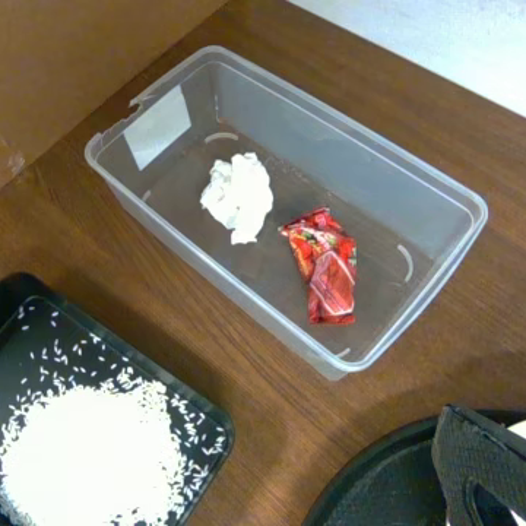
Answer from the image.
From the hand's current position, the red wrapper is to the right.
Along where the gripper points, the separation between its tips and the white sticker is 17.5 inches.
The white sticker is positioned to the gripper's left.
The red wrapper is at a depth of 17.7 inches.
